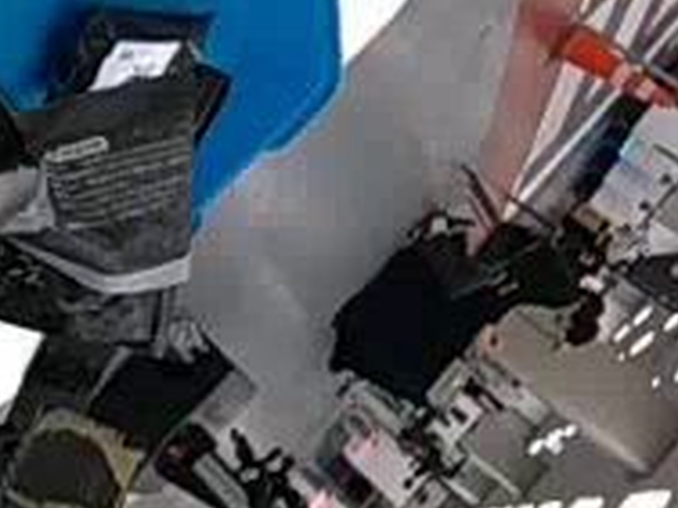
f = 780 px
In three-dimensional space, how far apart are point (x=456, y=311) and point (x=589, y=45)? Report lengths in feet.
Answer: 5.9 feet
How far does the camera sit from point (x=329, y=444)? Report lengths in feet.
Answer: 23.6 feet
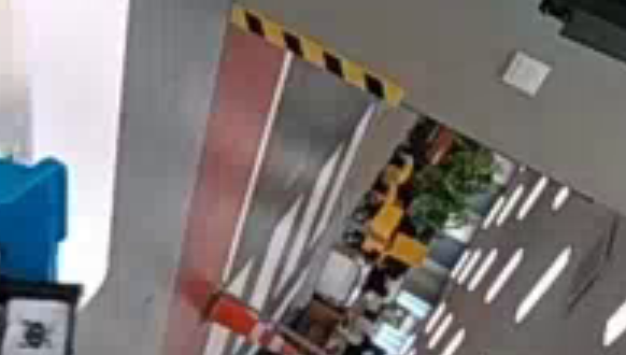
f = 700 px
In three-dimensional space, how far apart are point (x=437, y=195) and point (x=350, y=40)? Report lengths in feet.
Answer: 25.6 feet
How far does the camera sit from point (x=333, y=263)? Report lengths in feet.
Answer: 32.4 feet
